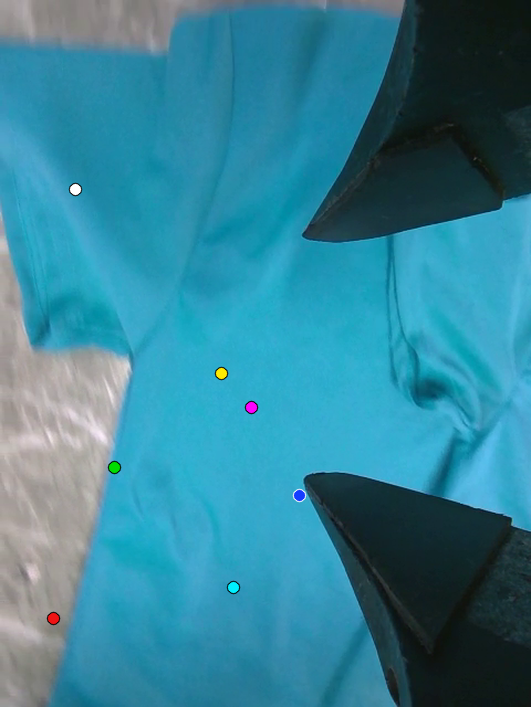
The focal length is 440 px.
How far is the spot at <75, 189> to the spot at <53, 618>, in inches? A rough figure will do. 11 in
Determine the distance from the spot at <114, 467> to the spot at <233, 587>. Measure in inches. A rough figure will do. 5 in
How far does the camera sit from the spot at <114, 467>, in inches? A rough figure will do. 10 in
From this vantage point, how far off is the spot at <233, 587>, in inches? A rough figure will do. 12 in
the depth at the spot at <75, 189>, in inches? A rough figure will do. 9 in
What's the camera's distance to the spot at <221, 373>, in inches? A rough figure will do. 10 in
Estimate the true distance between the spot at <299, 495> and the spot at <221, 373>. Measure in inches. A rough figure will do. 4 in
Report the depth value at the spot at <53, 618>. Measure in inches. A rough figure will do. 11 in
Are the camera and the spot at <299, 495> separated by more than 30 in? no
